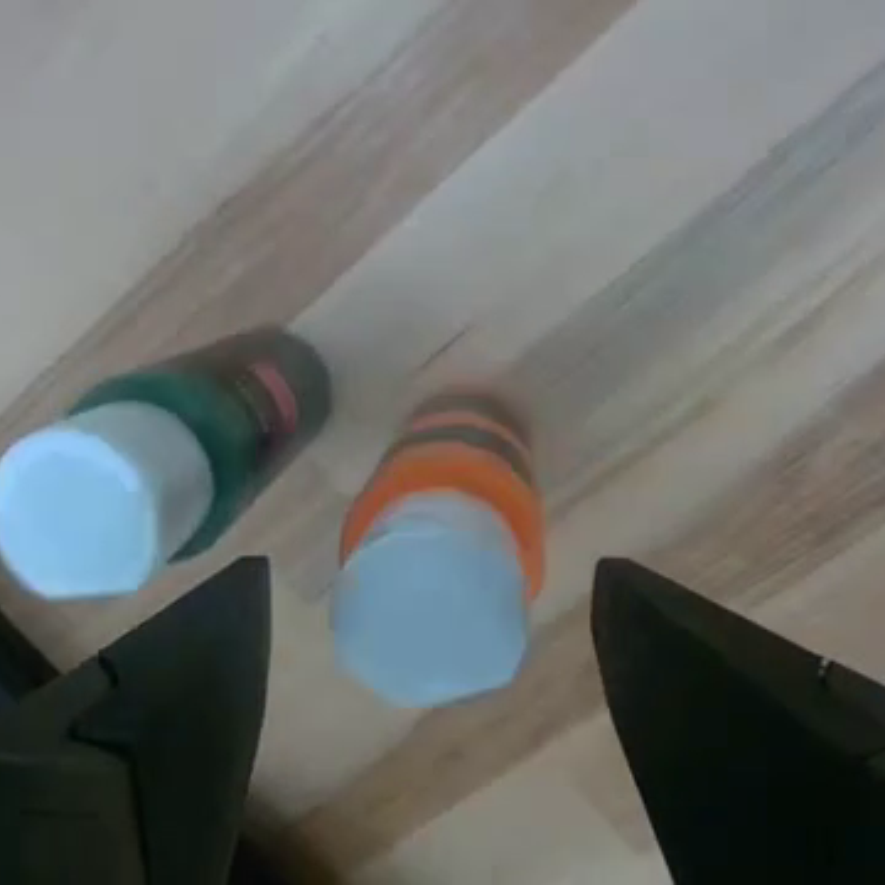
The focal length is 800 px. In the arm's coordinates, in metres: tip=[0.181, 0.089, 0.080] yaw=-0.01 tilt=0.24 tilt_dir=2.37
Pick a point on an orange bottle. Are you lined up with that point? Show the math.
Orange bottle: at (438, 554)
Where the gripper would land: (452, 589)
Error right in the picture: about -0.002 m
Error up in the picture: about 0.005 m
Picture right, in the arm's axes = (cos(yaw), sin(yaw)) = (cos(-0.01), sin(-0.01)) = (1.000, -0.010)
Picture up, in the arm's axes = (-sin(yaw), cos(yaw)) = (0.010, 1.000)
Move = error right * picture right + error up * picture up = -0.002 * (1.000, -0.010) + 0.005 * (0.010, 1.000) = (-0.002, 0.005) m
Target = tip + move = (0.181, 0.089) + (-0.002, 0.005) = (0.179, 0.094) m
Length of the move = sqrt((-0.002)^2 + 0.005^2) = 0.005 m
Lined up (within 0.02 m)? 0.005 < 0.02, so yes
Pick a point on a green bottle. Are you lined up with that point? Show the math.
Green bottle: at (148, 463)
Where the gripper would land: (452, 589)
Error right in the picture: about -0.041 m
Error up in the picture: about 0.018 m
Picture right, in the arm's axes = (cos(yaw), sin(yaw)) = (cos(-0.01), sin(-0.01)) = (1.000, -0.010)
Picture up, in the arm's axes = (-sin(yaw), cos(yaw)) = (0.010, 1.000)
Move = error right * picture right + error up * picture up = -0.041 * (1.000, -0.010) + 0.018 * (0.010, 1.000) = (-0.041, 0.018) m
Target = tip + move = (0.181, 0.089) + (-0.041, 0.018) = (0.140, 0.107) m
Length of the move = sqrt((-0.041)^2 + 0.018^2) = 0.045 m
Lined up (within 0.02 m)? 0.045 >= 0.02, so no
